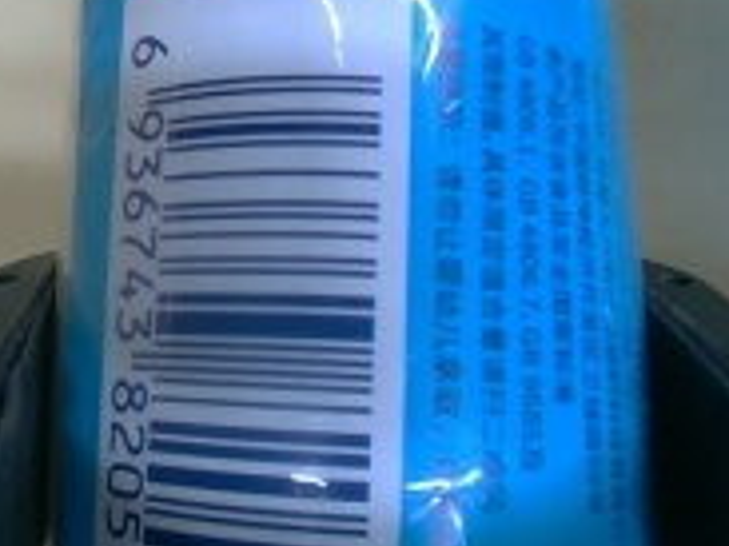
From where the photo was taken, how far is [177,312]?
0.068 m

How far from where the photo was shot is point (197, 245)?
0.223 ft

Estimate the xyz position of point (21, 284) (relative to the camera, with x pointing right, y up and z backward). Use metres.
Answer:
(-0.035, -0.001, -0.085)

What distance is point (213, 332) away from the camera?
0.067 metres

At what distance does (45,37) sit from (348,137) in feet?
0.497

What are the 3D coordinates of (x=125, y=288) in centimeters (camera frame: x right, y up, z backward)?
(-2.0, -0.1, -7.0)

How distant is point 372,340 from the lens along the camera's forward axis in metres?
0.067

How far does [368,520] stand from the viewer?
0.065m

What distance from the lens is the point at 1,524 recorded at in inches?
2.73

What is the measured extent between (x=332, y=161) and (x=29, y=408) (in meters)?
0.036

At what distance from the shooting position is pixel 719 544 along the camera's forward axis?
8.1 cm

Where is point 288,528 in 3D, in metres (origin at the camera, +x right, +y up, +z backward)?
(-0.006, -0.019, -0.065)

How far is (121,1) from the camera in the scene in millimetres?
73

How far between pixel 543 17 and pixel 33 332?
5.3 centimetres

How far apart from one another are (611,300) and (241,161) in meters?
0.034

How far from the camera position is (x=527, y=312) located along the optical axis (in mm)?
71

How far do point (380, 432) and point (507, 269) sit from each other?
16 mm
